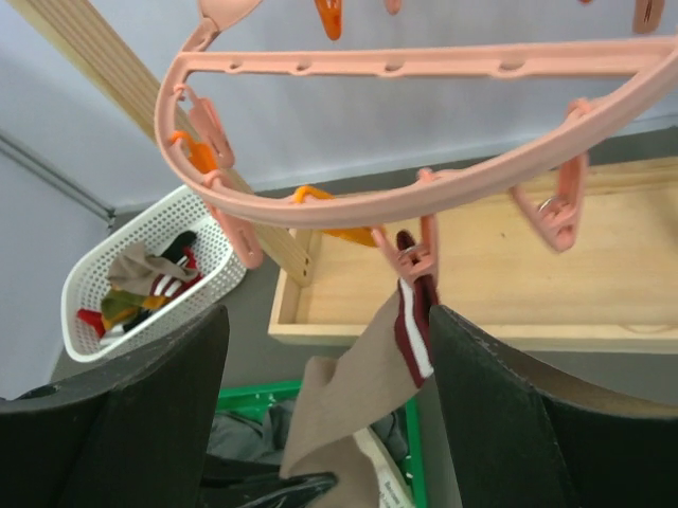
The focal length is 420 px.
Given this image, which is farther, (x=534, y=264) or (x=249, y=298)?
(x=249, y=298)

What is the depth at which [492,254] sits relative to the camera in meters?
0.587

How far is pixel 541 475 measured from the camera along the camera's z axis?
0.228 ft

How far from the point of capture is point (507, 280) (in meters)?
0.561

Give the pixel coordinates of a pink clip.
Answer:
(415,254)

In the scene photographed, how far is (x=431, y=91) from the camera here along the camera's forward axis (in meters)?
0.615

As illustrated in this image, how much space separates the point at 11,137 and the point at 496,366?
1.021 meters

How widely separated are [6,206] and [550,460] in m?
1.028

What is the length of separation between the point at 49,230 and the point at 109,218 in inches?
5.46

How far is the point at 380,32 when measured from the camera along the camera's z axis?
1.778 feet

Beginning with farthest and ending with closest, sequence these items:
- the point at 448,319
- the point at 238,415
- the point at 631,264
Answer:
the point at 238,415, the point at 631,264, the point at 448,319

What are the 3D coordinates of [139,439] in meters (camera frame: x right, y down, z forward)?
(-0.039, 0.035, 0.080)

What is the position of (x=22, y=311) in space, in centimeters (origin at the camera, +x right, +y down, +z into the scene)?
(-63.6, 10.9, 82.5)

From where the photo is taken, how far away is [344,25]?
0.540 meters

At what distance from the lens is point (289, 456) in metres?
0.302

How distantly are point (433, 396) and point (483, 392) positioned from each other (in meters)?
0.468

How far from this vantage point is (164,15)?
0.551 m

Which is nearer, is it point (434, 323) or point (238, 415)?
point (434, 323)
